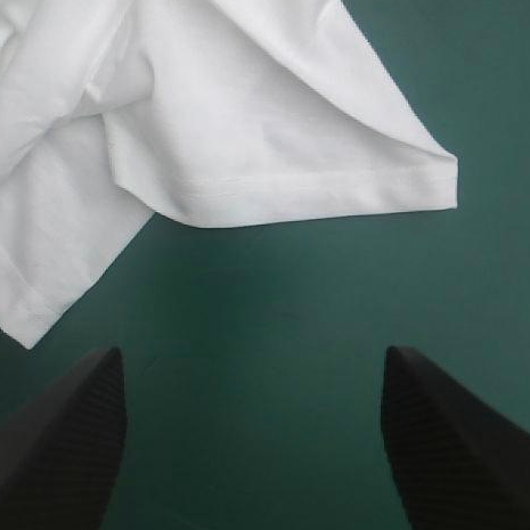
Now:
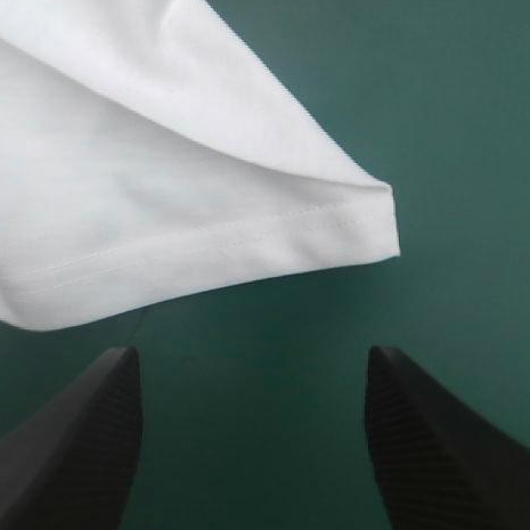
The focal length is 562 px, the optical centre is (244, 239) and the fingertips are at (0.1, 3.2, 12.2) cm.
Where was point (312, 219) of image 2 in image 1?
[398, 175]
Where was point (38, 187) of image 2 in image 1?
[219, 120]
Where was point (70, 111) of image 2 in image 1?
[242, 71]
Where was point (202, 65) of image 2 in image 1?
[341, 54]
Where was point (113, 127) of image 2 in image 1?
[266, 89]
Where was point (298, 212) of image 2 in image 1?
[387, 169]
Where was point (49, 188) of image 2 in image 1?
[226, 122]
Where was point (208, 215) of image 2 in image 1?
[322, 163]
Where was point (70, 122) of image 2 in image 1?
[238, 80]
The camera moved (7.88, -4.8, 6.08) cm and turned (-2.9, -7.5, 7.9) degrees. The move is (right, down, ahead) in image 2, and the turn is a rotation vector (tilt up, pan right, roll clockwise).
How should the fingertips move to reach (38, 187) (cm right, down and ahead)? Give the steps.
Same point in image 1: (219, 120)
Lens distortion: small
With the camera's turn undone = (219, 120) rotated by (2.9, 7.5, -7.9) degrees = (274, 89)
Disparity in x = 274 - 38 = 236 px
Pixels from centre = 274 - 244 = 30 px
Depth = (focal length · move right - pixels from centre · move ahead) / disparity = (562 · 7.88 - 30 · 6.08) / 236 = (4428.56 - 182.4) / 236 = 4246.16 / 236 = 18.0 cm
Right of the camera = (x - centre x) · depth / focal length = (38 - 244) · 18.0 / 562 = -6.6 cm
Down from the camera = (y - centre y) · depth / focal length = (187 - 239) · 18.0 / 562 = -1.7 cm
Offset = (right, down, depth) - fingertips = (-6.6, -1.7, 18.0) - (0.1, 3.2, 12.2) = (-6.7, -4.9, 5.8) cm
Between the fingers? no
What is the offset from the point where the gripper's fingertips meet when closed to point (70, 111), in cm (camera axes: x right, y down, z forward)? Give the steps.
Same point in image 1: (242, 71)
Lens distortion: small
With the camera's turn undone = (242, 71) rotated by (2.9, 7.5, -7.9) degrees = (291, 35)
Disparity in x = 291 - 70 = 221 px
Pixels from centre = 291 - 244 = 47 px
Depth = (focal length · move right - pixels from centre · move ahead) / disparity = (562 · 7.88 - 47 · 6.08) / 221 = (4428.56 - 285.76) / 221 = 4142.8 / 221 = 18.7 cm
Right of the camera = (x - centre x) · depth / focal length = (70 - 244) · 18.7 / 562 = -5.8 cm
Down from the camera = (y - centre y) · depth / focal length = (111 - 239) · 18.7 / 562 = -4.3 cm
Offset = (right, down, depth) - fingertips = (-5.8, -4.3, 18.7) - (0.1, 3.2, 12.2) = (-5.9, -7.5, 6.5) cm
Between the fingers? no
